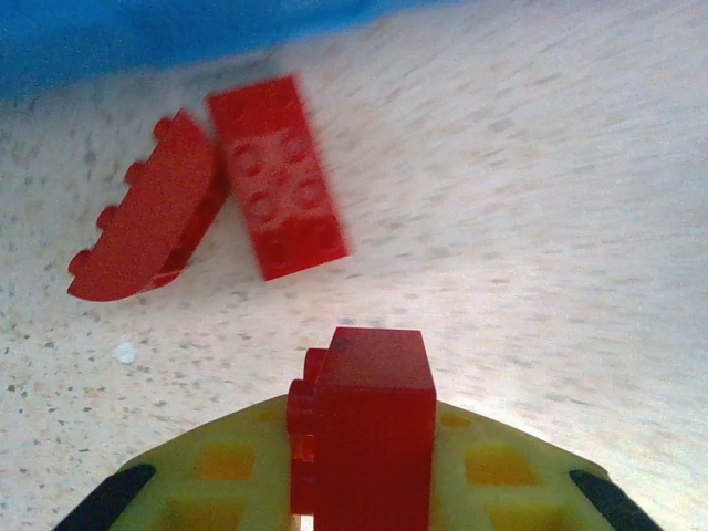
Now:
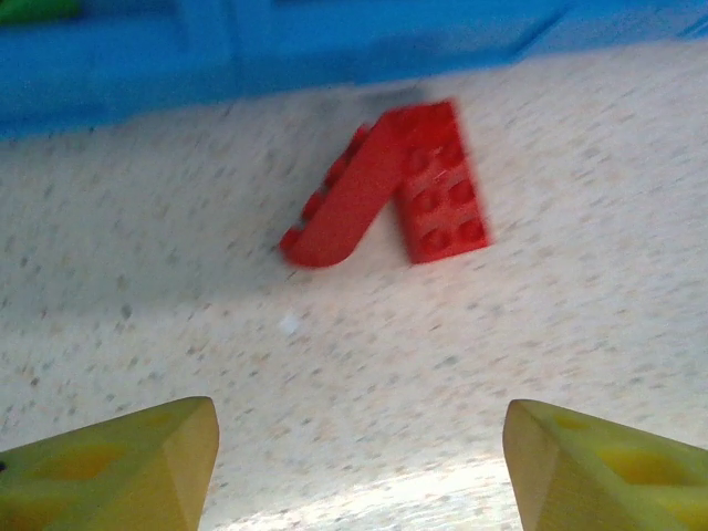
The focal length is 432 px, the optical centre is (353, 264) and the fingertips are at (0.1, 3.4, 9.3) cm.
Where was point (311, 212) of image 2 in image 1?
[102, 233]
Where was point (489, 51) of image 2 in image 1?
[323, 10]
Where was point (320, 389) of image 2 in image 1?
[164, 425]
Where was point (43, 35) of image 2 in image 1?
out of view
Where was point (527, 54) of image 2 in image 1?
[381, 9]
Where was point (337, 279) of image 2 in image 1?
[181, 297]
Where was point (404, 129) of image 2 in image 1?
[226, 119]
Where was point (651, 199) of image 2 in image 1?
[578, 180]
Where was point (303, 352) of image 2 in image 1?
[143, 383]
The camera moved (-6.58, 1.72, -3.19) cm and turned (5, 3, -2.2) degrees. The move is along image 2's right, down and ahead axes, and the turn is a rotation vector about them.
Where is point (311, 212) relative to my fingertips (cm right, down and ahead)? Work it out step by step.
In image 1: (102, 233)
Lens distortion: small
With the camera's turn undone = (102, 233) rotated by (-5, -3, 2.2) degrees = (72, 260)
Parallax in x = 72 - 311 = -239 px
Pixels from centre = 72 - 353 = -281 px
Depth = (focal length × move right - pixels from centre × move ahead) / parallax = (432 × (-6.58) - (-281) × (-3.19)) / (-239) = (-2842.56 - 896.39) / (-239) = -3738.95 / (-239) = 15.6 cm
Right of the camera = (x - centre x) × depth / focal length = (311 - 353) × 15.6 / 432 = -1.5 cm
Down from the camera = (y - centre y) × depth / focal length = (212 - 264) × 15.6 / 432 = -1.9 cm
Offset = (right, down, depth) - fingertips = (-1.5, -1.9, 15.6) - (0.1, 3.4, 9.3) = (-1.6, -5.3, 6.3) cm
Would the fingertips close on that exact spot? no
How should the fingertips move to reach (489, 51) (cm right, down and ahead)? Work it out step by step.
In image 1: (323, 10)
Lens distortion: small
With the camera's turn undone = (323, 10) rotated by (-5, -3, 2.2) degrees = (311, 56)
Parallax in x = 311 - 489 = -178 px
Pixels from centre = 311 - 353 = -42 px
Depth = (focal length × move right - pixels from centre × move ahead) / parallax = (432 × (-6.58) - (-42) × (-3.19)) / (-178) = (-2842.56 - 133.98) / (-178) = -2976.54 / (-178) = 16.7 cm
Right of the camera = (x - centre x) × depth / focal length = (489 - 353) × 16.7 / 432 = 5.3 cm
Down from the camera = (y - centre y) × depth / focal length = (51 - 264) × 16.7 / 432 = -8.2 cm
Offset = (right, down, depth) - fingertips = (5.3, -8.2, 16.7) - (0.1, 3.4, 9.3) = (5.2, -11.6, 7.4) cm
Would the fingertips close on that exact spot? no
